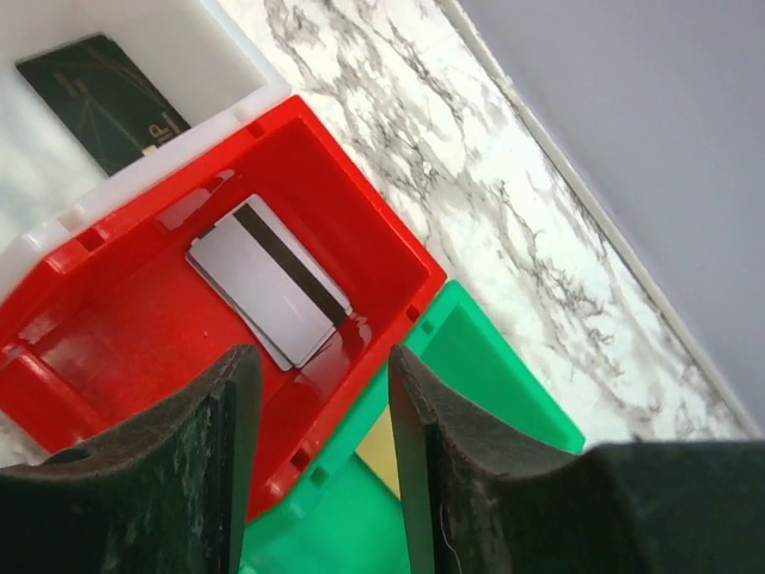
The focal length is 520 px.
[request] Tell me the sideways distance I'd have to cover to line up with the black card. Tell me briefly.
[reply] Looks like 0.130 m to the left.
[request] remaining TCP advance to the black card? Tell me briefly.
[reply] Approx. 0.182 m.
